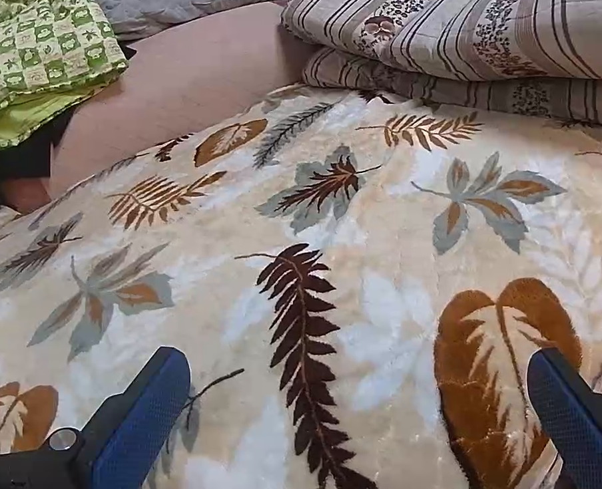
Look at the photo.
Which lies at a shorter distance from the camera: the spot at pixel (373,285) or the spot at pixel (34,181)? The spot at pixel (373,285), by the look of it.
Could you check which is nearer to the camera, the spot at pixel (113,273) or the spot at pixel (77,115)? The nearer one is the spot at pixel (113,273).
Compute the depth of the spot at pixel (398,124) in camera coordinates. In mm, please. That's 541 millimeters.
